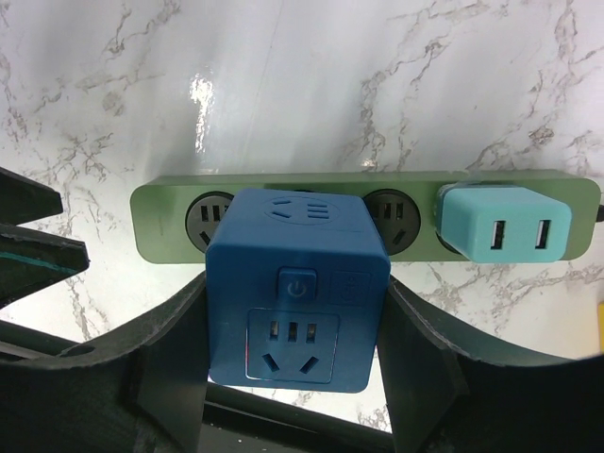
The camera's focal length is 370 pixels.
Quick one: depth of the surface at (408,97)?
20.5 centimetres.
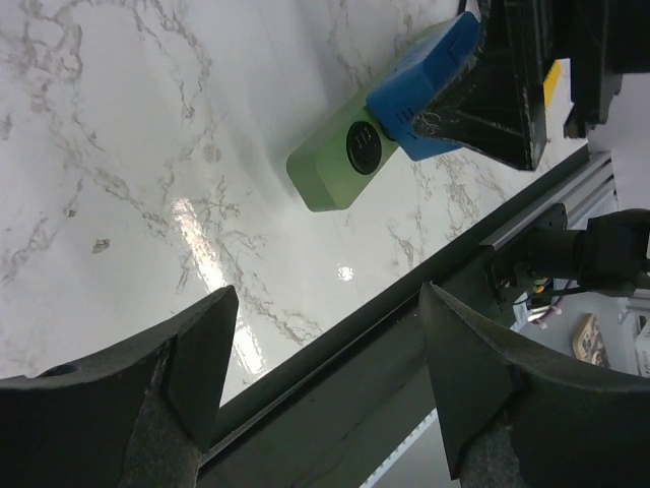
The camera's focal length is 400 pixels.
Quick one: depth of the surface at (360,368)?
36.2 centimetres.
